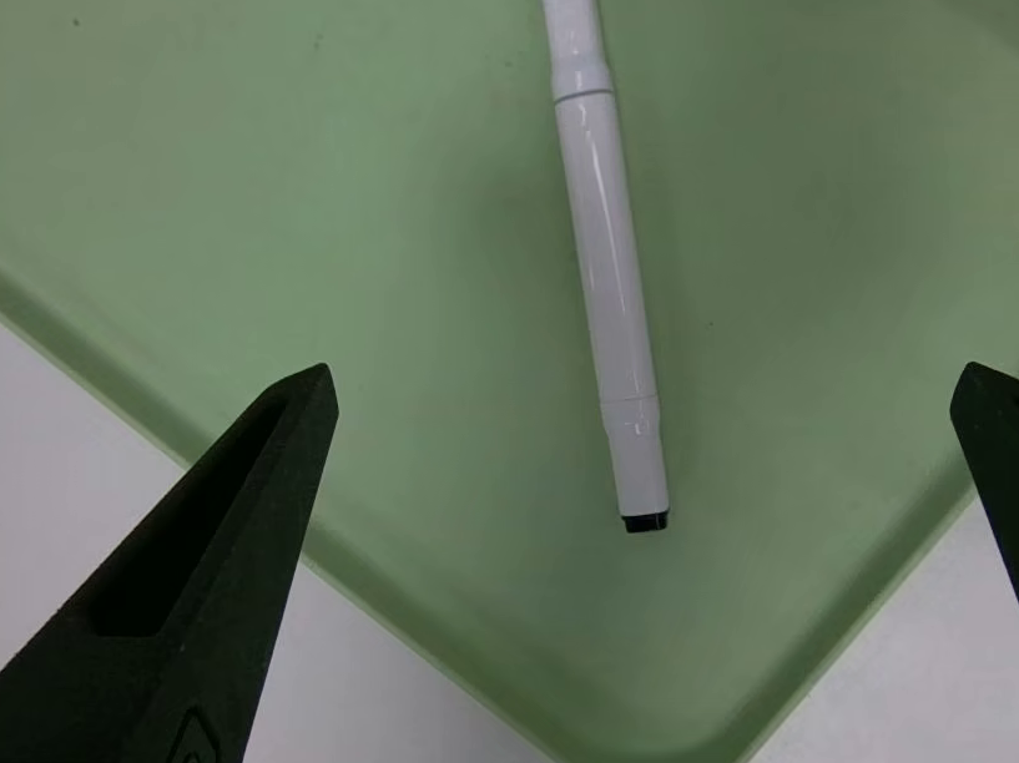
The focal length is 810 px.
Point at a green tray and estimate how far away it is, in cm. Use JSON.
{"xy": [265, 221], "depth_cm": 24.2}
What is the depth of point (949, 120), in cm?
21.0
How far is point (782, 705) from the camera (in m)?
0.231
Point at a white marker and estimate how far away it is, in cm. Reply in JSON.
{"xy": [604, 259], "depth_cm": 21.5}
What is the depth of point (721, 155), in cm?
22.0
